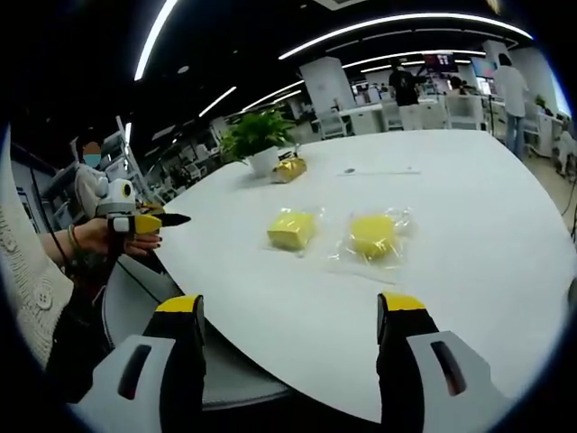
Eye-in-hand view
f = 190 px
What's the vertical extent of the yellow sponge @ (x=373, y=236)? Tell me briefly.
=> The yellow sponge @ (x=373, y=236) stands 0.040 metres high.
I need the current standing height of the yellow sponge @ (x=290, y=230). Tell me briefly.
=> The yellow sponge @ (x=290, y=230) stands 0.041 metres high.
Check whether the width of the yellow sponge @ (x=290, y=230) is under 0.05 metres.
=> no
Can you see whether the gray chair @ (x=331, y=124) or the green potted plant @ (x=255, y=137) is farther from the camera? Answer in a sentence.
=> Of the gray chair @ (x=331, y=124) and the green potted plant @ (x=255, y=137), the camera is farther from the gray chair.
